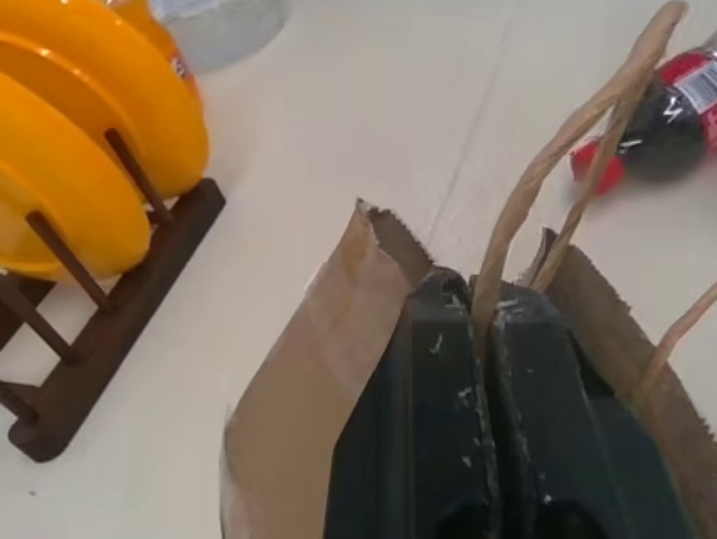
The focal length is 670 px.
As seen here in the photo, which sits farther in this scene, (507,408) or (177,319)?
(177,319)

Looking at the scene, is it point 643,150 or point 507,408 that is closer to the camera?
point 507,408

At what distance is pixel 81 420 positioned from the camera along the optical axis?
1.236ft

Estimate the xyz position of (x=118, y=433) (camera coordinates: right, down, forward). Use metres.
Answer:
(-0.125, 0.086, 0.365)

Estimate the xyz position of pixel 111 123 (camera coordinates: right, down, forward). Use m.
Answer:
(-0.148, -0.088, 0.411)

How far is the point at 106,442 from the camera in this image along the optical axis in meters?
0.363

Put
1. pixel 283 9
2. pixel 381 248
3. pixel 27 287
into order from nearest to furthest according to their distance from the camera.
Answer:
pixel 381 248, pixel 27 287, pixel 283 9

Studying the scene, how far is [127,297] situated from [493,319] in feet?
1.252

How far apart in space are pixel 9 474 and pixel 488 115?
367mm

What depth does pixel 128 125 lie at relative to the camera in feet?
1.343

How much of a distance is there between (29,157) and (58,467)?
0.523ft

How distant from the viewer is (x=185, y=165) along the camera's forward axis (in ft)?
1.463

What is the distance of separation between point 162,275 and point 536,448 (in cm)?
40.5

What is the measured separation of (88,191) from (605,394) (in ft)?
1.107

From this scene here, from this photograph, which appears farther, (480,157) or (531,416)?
(480,157)

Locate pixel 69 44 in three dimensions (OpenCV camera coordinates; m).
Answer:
(-0.155, -0.122, 0.366)

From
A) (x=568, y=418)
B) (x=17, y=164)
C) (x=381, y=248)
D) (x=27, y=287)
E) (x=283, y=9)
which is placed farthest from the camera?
(x=283, y=9)

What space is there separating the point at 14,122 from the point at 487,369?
315 mm

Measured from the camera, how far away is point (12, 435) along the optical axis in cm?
36.7

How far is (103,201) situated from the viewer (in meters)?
0.364

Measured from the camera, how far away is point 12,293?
373 mm

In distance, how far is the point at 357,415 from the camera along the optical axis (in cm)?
7.0

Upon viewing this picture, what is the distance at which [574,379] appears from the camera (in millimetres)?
67
